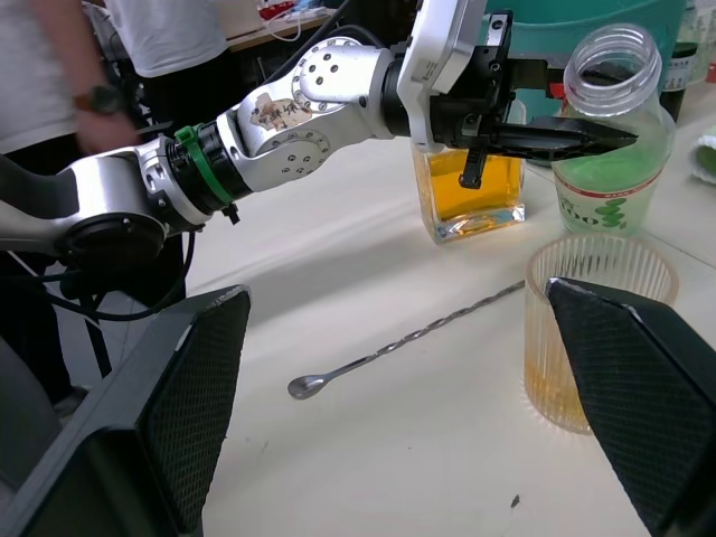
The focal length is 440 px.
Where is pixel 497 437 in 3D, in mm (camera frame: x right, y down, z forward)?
(81, 100, 255)

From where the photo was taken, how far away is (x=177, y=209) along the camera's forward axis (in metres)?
0.309

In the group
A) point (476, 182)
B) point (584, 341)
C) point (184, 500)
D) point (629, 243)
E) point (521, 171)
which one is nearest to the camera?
point (184, 500)

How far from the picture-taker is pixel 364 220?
469 mm

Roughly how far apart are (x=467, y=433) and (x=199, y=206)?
234 mm

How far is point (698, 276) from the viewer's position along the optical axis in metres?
0.316

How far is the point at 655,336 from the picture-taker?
6.8cm

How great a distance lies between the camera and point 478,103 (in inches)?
9.77

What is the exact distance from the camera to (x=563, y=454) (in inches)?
9.43

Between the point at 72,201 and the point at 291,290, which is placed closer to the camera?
the point at 72,201

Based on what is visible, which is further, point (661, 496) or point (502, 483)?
point (502, 483)

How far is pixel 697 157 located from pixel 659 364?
42.2cm

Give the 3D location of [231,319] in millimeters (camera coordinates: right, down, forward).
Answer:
(-25, 11, 87)

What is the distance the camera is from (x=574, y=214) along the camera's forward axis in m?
0.329

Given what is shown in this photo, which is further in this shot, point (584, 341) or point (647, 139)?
point (647, 139)

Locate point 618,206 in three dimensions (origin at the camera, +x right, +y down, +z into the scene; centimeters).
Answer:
(17.9, -4.1, 30.0)

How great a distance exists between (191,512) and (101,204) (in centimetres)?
26.7

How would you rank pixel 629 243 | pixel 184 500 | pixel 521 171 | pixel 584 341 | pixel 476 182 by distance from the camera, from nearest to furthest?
1. pixel 184 500
2. pixel 584 341
3. pixel 629 243
4. pixel 476 182
5. pixel 521 171

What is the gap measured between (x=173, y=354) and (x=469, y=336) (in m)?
0.278

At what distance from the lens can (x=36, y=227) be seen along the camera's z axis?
0.271m

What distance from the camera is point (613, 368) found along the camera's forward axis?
7.8 cm

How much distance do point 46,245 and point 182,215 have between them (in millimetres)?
86

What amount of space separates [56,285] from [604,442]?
1.251ft
